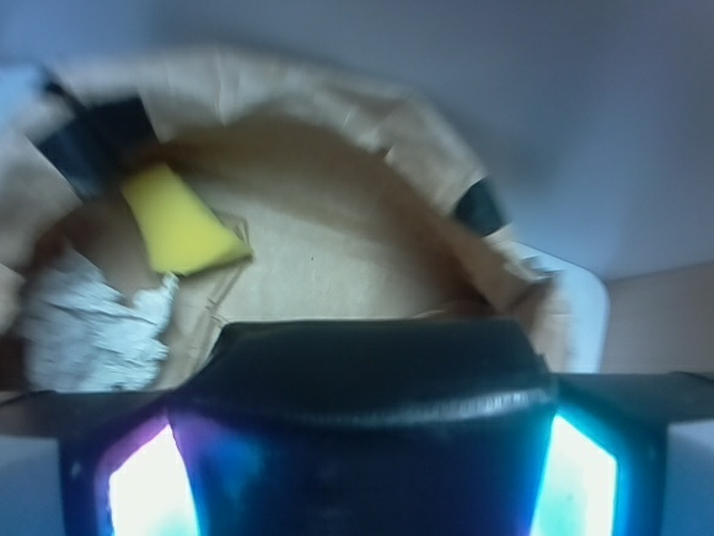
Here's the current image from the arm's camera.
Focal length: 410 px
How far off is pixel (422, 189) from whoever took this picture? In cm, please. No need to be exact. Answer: 17 cm
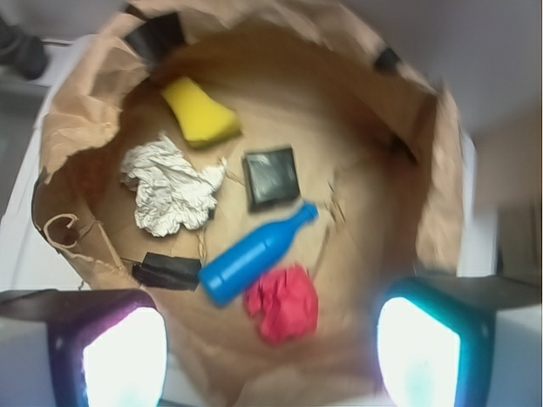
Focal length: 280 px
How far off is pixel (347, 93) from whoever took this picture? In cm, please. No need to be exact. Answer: 23 cm
